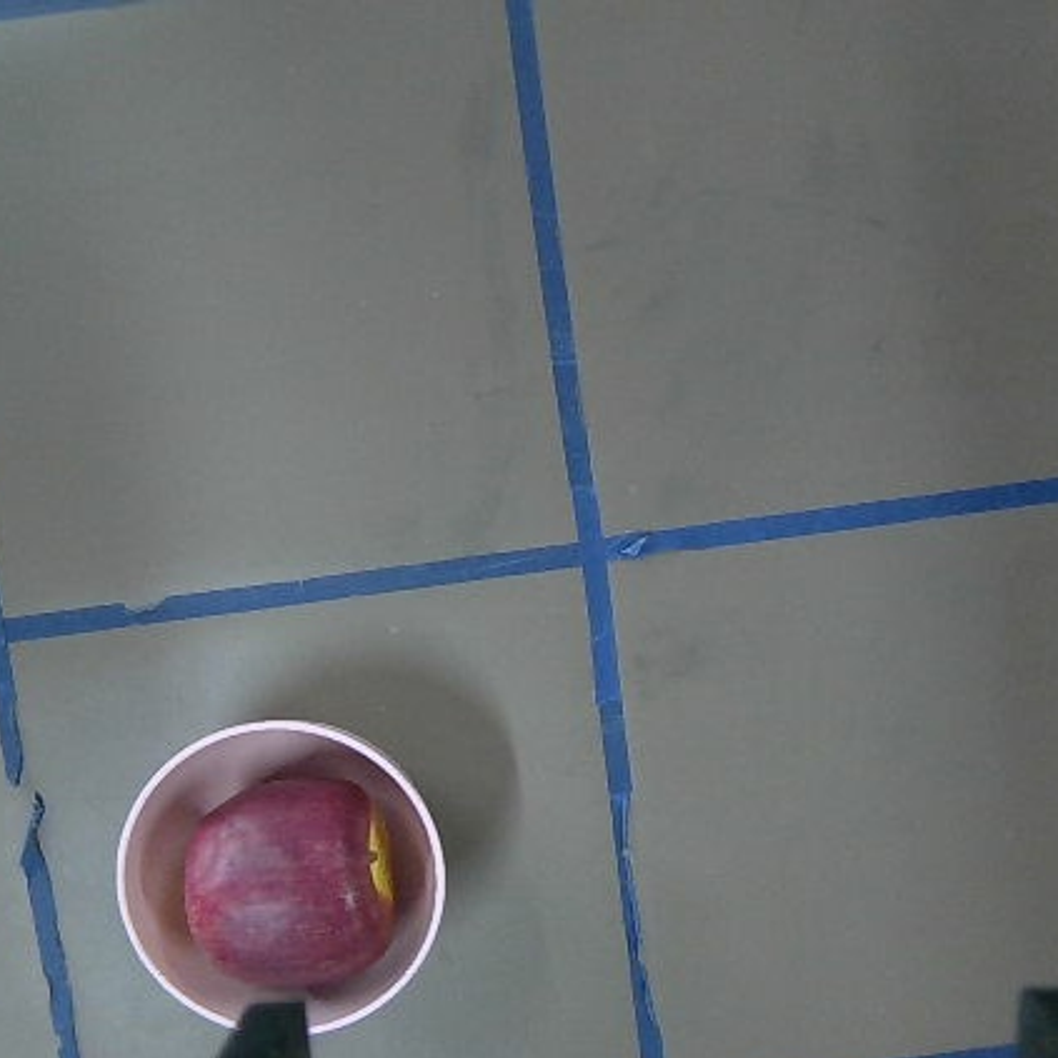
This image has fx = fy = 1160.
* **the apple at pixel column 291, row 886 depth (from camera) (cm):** 42.4
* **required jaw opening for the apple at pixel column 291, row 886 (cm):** 7.4
